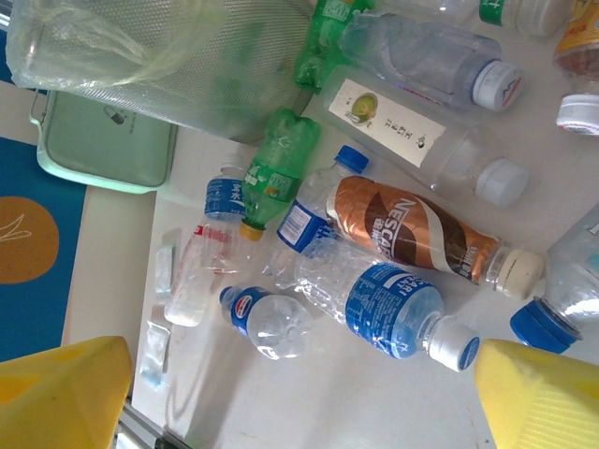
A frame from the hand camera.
(1) What lateral offset do the fingertips have to make up to be aligned with the brown Nescafe bottle at pixel (412, 229)?
A) 3 in to the left
B) 3 in to the right
Solution: B)
(2) Along the viewing direction, how far away is the brown Nescafe bottle at pixel (412, 229)?
A) 17 in
B) 11 in
C) 29 in
D) 47 in
Solution: B)
